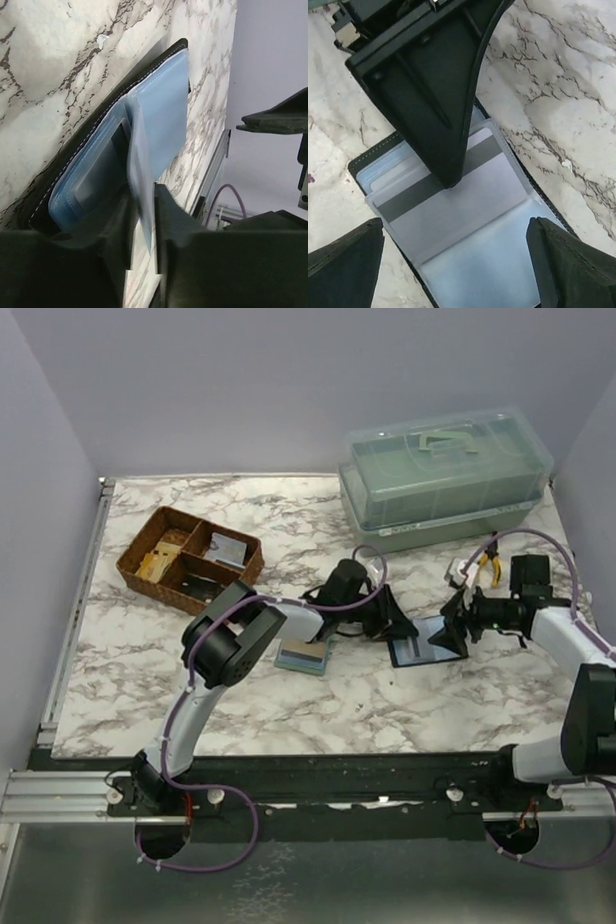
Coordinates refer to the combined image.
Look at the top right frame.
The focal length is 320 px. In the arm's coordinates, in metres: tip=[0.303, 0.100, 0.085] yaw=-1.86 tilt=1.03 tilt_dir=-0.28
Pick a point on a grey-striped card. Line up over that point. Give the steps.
Grey-striped card: at (407, 200)
Where the gripper would land: (464, 229)
Offset right in the picture ≈ -0.038 m
Offset up in the picture ≈ 0.019 m
Picture right, in the arm's axes = (cos(yaw), sin(yaw)) = (cos(-1.86), sin(-1.86)) = (-0.285, -0.958)
Picture up, in the arm's axes = (-sin(yaw), cos(yaw)) = (0.958, -0.285)
Move = offset right × picture right + offset up × picture up = -0.038 × (-0.285, -0.958) + 0.019 × (0.958, -0.285) = (0.029, 0.031) m
New position = tip + move = (0.303, 0.100) + (0.029, 0.031) = (0.332, 0.131) m
Length of the move = √(0.029² + 0.031²) = 0.042 m
Already lined up (within 0.02 m)? 0.042 ≥ 0.02, so no
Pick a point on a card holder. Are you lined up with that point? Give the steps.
Card holder: at (484, 288)
Where the gripper would land: (464, 229)
Offset right in the picture ≈ 0.013 m
Offset up in the picture ≈ -0.039 m
Picture right, in the arm's axes = (cos(yaw), sin(yaw)) = (cos(-1.86), sin(-1.86)) = (-0.285, -0.958)
Picture up, in the arm's axes = (-sin(yaw), cos(yaw)) = (0.958, -0.285)
Move = offset right × picture right + offset up × picture up = 0.013 × (-0.285, -0.958) + (-0.039) × (0.958, -0.285) = (-0.041, -0.001) m
New position = tip + move = (0.303, 0.100) + (-0.041, -0.001) = (0.262, 0.099) m
Length of the move = √((-0.041)² + (-0.001)²) = 0.041 m
Lined up (within 0.02 m)? 0.041 ≥ 0.02, so no
